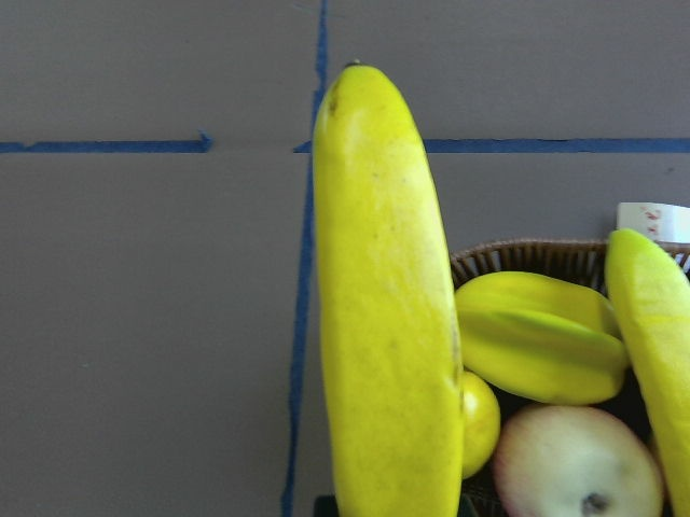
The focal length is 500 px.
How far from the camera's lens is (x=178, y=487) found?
14.51 inches

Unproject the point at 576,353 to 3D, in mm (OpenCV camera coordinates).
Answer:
(121, 51, 263)

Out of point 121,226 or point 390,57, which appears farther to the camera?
point 121,226

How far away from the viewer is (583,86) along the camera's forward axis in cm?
34.8

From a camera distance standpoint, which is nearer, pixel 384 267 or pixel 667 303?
pixel 384 267

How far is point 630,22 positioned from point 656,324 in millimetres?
231

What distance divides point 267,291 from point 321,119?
0.840ft

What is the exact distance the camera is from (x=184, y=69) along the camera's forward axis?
0.418 metres

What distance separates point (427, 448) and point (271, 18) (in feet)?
1.270

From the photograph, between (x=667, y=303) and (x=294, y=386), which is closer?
(x=667, y=303)

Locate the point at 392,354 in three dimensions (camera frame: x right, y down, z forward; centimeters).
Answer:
(1.1, 2.2, 11.4)

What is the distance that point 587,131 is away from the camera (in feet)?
1.126

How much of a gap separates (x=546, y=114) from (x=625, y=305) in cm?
15.9

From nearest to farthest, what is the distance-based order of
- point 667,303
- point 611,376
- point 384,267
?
1. point 384,267
2. point 667,303
3. point 611,376

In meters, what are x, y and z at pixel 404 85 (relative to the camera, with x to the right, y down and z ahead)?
(0.044, -0.129, 0.375)

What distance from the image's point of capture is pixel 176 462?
0.372m

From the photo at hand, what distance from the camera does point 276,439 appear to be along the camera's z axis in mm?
358

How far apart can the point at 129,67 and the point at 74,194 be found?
119mm

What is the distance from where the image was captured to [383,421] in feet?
0.374

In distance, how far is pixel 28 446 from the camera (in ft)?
1.310

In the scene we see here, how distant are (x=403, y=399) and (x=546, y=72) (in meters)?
0.319

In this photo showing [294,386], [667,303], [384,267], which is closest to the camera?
[384,267]

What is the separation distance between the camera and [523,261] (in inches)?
11.90
